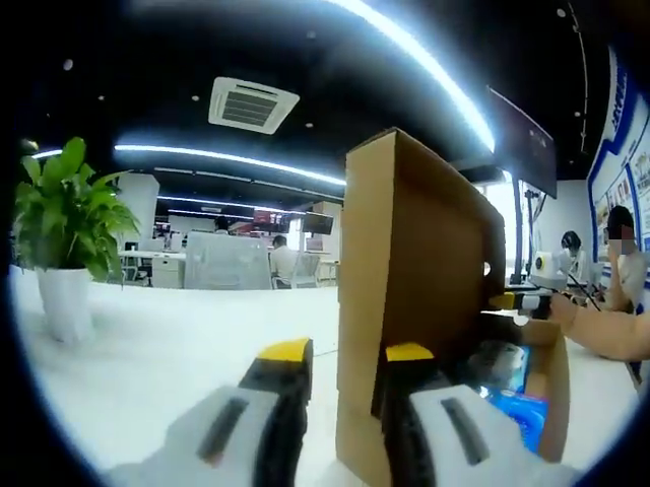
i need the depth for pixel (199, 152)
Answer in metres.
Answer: Close to 2.77 metres.
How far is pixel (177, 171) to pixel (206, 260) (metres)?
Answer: Close to 4.36 metres.
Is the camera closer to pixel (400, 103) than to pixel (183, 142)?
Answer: Yes
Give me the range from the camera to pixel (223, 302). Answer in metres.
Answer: Its depth is about 0.59 metres.
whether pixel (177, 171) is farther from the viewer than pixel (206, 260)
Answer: Yes
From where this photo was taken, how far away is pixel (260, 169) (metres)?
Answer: About 4.13 metres.
